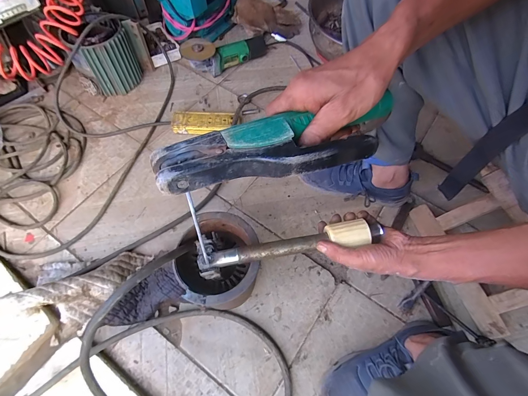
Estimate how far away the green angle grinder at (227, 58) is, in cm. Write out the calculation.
Endpoints: (192, 67), (264, 37)
Real span ≈ 23.3 cm
Apparent span = √((264 - 192)² + (67 - 37)²) = 78 px
Focal length ≈ 290 px
Distance from the camera = focal length · real span / apparent span = 290 · 23.3 / 78 = 86.6 cm
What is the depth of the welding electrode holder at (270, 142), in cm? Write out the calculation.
Endpoints: (149, 160), (391, 110)
Real span ≈ 23.4 cm
Apparent span = √((391 - 149)² + (160 - 110)²) = 247 px
Distance from the camera = focal length · real span / apparent span = 290 · 23.4 / 247 = 27.5 cm
